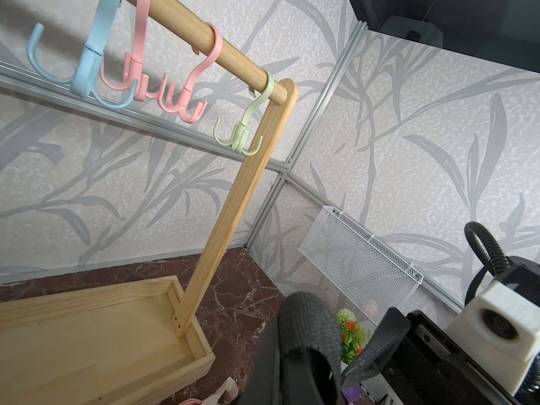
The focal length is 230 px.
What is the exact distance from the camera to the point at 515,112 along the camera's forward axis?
569 millimetres

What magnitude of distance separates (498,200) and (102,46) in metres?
0.871

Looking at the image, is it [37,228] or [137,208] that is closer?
[37,228]

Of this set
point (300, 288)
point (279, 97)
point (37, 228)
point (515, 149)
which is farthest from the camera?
point (300, 288)

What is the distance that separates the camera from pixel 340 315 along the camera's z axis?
0.683m

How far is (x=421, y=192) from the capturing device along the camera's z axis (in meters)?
0.692

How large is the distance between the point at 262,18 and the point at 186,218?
23.22 inches

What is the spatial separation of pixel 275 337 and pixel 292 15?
764 millimetres

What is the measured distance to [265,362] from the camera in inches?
2.73

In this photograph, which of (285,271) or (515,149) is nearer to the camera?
(515,149)

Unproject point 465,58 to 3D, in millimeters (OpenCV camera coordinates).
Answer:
(576, -395, 636)

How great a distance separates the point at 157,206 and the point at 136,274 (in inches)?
7.21

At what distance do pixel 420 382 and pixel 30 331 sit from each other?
0.617 meters

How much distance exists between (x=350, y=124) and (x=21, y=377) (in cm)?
99.0

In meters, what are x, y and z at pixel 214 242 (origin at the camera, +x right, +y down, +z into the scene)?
(-0.115, 0.080, 0.486)

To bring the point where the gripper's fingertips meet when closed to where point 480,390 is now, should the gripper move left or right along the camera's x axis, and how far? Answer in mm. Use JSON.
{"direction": "right", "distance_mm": 145}

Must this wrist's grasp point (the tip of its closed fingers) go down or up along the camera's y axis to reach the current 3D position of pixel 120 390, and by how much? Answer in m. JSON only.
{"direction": "down", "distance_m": 0.267}

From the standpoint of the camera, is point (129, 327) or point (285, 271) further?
point (285, 271)

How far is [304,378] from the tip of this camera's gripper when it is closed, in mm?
33

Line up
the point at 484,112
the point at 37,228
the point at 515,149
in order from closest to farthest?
1. the point at 37,228
2. the point at 515,149
3. the point at 484,112

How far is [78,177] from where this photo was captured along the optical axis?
1.666ft

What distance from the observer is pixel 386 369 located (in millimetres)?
216

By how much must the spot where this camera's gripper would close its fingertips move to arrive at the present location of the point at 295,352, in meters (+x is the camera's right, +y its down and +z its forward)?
(0.003, -0.005, -0.023)

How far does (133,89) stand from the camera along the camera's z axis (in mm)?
257

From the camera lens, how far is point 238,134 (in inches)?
14.84

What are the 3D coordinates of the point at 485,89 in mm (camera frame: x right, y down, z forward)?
(608, -298, 607)

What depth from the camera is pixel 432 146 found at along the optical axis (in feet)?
2.231
